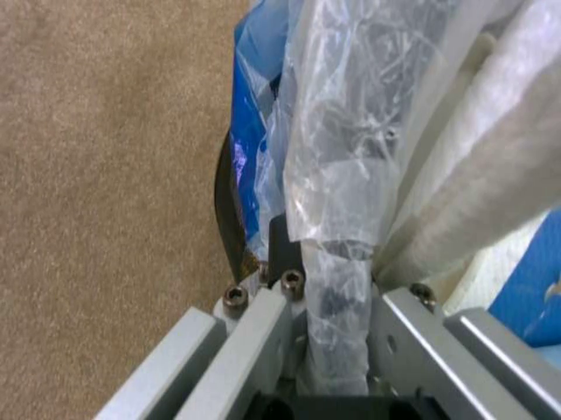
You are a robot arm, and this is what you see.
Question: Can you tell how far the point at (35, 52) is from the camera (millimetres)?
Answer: 344 millimetres

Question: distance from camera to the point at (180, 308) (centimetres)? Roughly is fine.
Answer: 32 centimetres

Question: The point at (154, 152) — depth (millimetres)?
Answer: 369 millimetres

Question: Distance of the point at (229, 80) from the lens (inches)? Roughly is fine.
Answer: 18 inches

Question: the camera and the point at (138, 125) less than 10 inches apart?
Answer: Nope

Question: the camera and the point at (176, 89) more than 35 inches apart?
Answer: Nope

